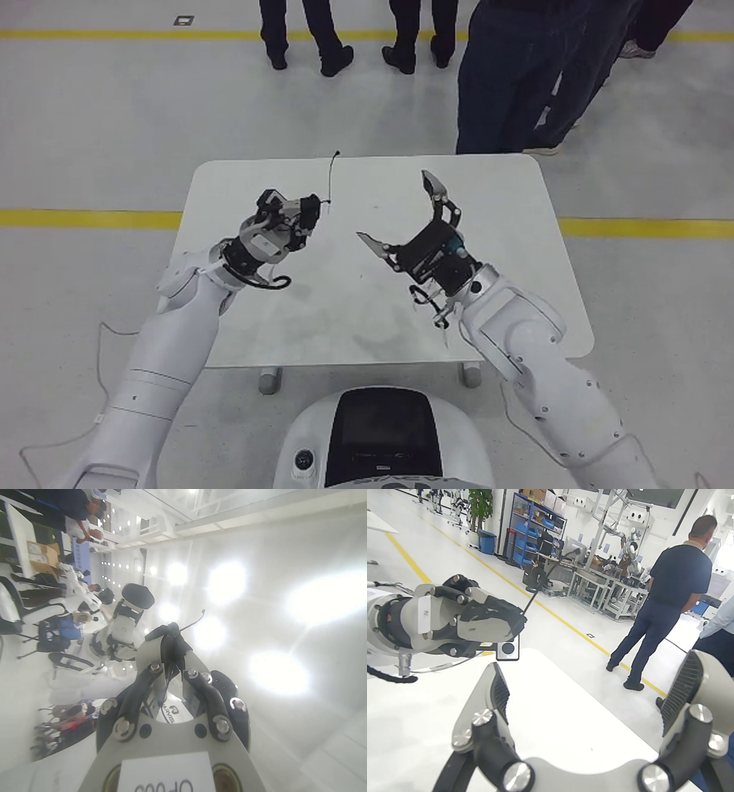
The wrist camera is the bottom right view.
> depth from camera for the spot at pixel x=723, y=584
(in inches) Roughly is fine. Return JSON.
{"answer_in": 173}
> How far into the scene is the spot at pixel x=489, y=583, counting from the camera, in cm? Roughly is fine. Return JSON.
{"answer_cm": 358}
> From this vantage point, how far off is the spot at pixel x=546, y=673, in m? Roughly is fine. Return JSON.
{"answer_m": 0.78}
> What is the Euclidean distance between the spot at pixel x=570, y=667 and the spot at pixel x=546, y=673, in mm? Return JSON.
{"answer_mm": 1279}
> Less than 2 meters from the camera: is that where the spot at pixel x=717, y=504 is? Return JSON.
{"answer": false}
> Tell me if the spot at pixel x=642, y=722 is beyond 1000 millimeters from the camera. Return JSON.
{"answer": true}
